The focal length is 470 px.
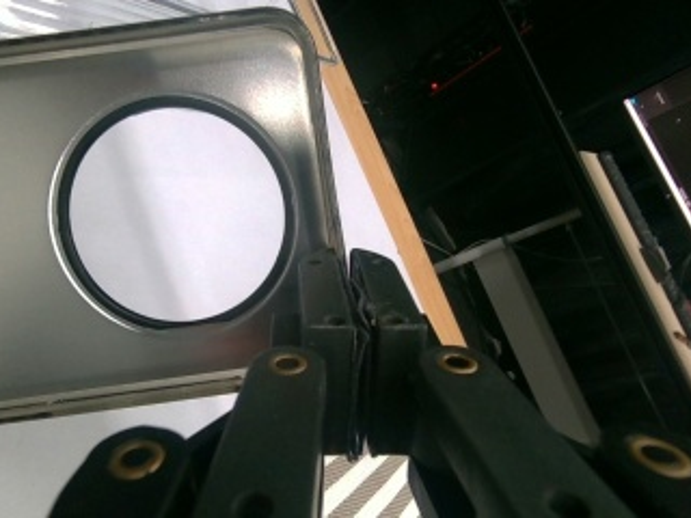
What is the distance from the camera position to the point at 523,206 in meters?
1.61

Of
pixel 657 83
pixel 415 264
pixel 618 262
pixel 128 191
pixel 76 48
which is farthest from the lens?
pixel 657 83

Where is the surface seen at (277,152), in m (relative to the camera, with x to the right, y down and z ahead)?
(-0.013, -0.020, 0.088)

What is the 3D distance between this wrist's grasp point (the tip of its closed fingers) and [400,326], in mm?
42

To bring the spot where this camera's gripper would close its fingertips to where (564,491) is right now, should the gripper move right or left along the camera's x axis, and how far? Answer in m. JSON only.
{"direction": "right", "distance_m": 0.023}

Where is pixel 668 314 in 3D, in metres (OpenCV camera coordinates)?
(0.744, 0.128, 1.156)

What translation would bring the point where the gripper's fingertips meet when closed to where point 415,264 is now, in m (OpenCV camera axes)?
(0.071, -0.001, 0.367)

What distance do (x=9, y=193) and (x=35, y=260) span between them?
14mm

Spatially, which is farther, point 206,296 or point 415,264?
point 415,264

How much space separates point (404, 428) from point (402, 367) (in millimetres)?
12

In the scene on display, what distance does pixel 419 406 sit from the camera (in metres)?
0.07

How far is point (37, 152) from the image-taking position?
8.2cm

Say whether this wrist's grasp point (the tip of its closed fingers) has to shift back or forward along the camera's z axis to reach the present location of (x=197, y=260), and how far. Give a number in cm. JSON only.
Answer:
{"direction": "forward", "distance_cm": 14.4}

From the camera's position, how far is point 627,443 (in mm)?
57

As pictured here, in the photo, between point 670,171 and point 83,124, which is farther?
point 670,171

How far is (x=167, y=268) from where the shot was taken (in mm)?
239

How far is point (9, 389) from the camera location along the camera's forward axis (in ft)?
0.29

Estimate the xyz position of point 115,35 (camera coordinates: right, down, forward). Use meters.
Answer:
(-0.040, -0.039, 0.078)

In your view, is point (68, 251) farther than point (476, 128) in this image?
No

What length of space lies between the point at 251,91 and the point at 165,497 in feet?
0.22

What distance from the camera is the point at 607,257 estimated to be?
0.99 metres

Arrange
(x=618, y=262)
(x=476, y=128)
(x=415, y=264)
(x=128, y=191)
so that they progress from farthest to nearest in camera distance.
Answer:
(x=476, y=128), (x=618, y=262), (x=415, y=264), (x=128, y=191)

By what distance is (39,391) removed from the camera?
0.09 metres

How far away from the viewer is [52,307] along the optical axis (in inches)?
3.53

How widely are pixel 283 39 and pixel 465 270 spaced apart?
201.8 centimetres

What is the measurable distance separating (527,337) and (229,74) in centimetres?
172.7

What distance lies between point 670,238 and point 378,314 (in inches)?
65.14
